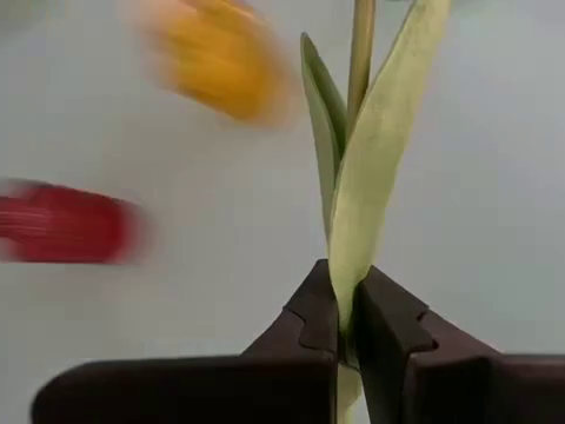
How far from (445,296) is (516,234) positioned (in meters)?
0.057

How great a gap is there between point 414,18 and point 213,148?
24.5cm

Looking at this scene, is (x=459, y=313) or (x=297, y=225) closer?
(x=459, y=313)

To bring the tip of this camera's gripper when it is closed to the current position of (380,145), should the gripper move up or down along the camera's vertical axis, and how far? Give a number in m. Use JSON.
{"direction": "up", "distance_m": 0.034}

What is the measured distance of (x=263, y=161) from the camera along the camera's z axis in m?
0.297

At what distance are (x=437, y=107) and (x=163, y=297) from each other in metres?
0.253

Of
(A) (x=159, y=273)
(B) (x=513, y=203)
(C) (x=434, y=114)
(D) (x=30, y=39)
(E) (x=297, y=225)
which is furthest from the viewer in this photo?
(D) (x=30, y=39)

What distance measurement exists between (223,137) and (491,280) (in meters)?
0.223

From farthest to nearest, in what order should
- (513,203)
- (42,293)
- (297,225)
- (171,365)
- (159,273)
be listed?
(42,293)
(159,273)
(297,225)
(513,203)
(171,365)

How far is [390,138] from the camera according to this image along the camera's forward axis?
9.0 cm

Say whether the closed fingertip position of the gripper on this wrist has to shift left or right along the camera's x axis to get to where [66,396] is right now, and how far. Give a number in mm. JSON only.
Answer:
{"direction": "left", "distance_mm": 40}

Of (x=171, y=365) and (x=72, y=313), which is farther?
(x=72, y=313)

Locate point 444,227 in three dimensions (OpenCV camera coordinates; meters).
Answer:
(0.105, 0.010, 0.239)

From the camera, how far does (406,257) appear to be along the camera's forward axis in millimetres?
246

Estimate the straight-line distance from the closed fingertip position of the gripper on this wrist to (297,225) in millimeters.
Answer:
172

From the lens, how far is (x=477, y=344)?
0.060 meters

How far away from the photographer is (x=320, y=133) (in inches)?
4.22

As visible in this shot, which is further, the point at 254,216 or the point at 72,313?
the point at 72,313

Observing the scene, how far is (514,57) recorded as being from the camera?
235mm

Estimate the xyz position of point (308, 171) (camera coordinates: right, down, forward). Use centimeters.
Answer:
(2.0, -3.0, 28.1)

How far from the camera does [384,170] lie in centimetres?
9.1

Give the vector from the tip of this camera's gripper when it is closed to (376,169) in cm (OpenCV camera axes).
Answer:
(0.2, -2.9, -1.7)

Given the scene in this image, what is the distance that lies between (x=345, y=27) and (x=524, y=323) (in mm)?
237

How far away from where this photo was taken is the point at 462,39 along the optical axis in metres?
0.249

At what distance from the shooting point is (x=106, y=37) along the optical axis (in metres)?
0.380

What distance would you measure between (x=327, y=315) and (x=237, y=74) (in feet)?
0.702

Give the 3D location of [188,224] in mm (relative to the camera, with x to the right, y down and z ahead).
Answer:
(-75, 10, 316)
